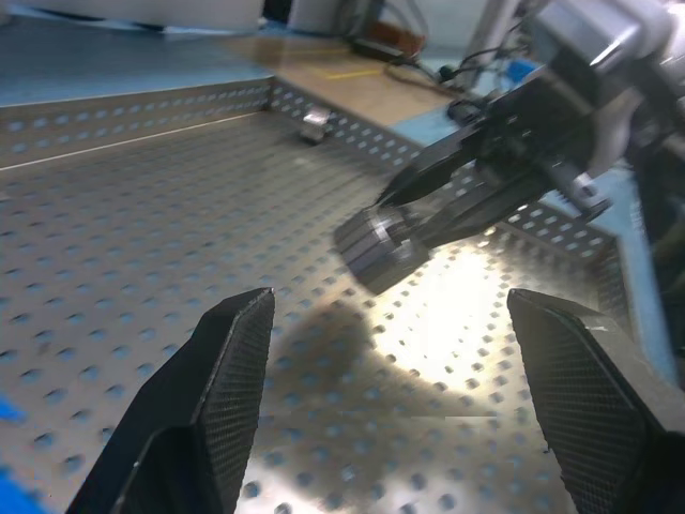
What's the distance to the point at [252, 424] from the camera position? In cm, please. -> 8 cm
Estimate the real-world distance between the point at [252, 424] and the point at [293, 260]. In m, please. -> 0.19 m
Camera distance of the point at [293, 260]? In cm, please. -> 27 cm
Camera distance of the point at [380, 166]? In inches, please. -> 18 in
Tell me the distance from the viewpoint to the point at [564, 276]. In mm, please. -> 361 mm
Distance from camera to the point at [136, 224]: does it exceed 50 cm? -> no
